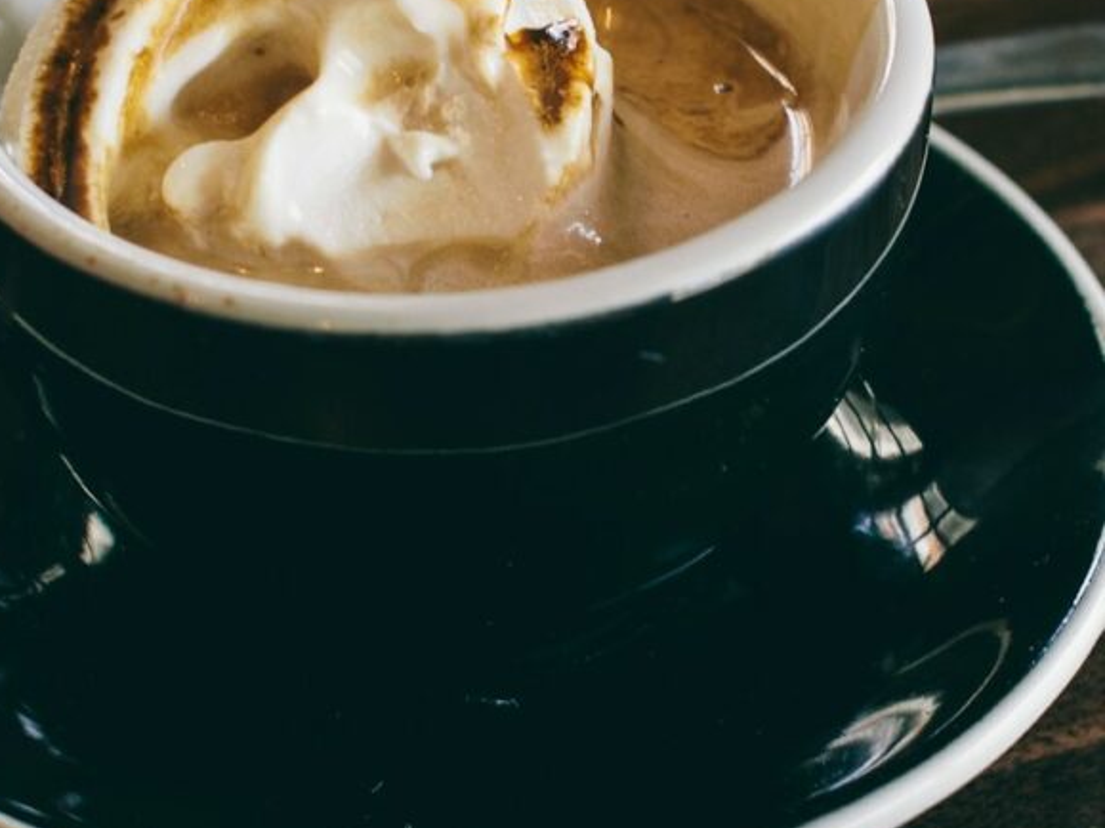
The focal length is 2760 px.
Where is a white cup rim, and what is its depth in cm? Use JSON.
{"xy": [497, 302], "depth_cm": 25.6}
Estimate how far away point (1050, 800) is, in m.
0.287
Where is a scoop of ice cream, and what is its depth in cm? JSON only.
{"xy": [312, 75], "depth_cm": 31.1}
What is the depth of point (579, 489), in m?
0.271
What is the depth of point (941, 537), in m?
0.303
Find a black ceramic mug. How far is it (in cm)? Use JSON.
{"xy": [437, 388], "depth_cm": 25.7}
